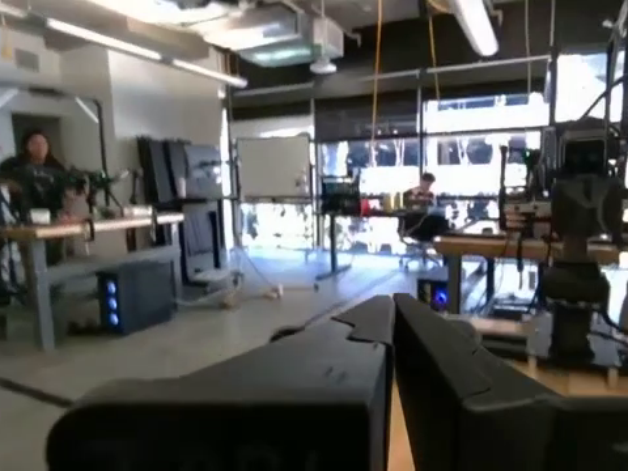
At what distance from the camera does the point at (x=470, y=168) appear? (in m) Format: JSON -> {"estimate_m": 4.265}
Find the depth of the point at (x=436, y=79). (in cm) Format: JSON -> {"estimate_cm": 441.6}
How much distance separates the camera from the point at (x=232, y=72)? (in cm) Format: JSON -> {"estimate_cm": 550.3}
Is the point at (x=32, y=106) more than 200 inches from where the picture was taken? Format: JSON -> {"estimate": false}
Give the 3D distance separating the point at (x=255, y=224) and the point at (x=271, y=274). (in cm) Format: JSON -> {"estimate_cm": 87.8}
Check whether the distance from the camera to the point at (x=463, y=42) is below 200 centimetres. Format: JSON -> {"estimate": false}
